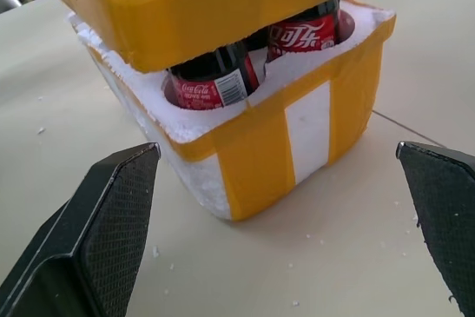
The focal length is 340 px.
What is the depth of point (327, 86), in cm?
20.6
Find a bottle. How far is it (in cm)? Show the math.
Position in the image: (312, 29)
Opposite edges: (268, 43), (339, 20)
Apparent span = √((339 − 268)² + (43 − 20)²) = 75 px
Actual span ≈ 4.6 cm
Depth = focal length × actual span / apparent span = 340 × 4.6 / 75 = 20.9 cm
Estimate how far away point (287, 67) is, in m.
0.20
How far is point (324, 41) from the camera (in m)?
0.21
